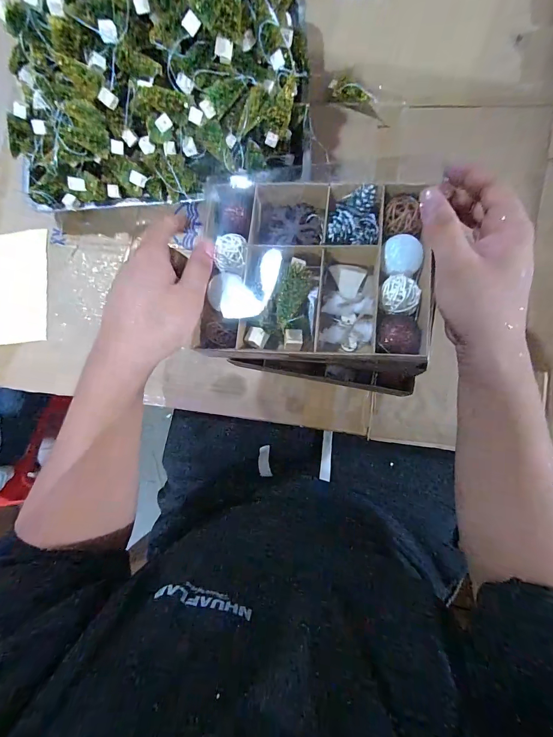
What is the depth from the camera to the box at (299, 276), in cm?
32.1
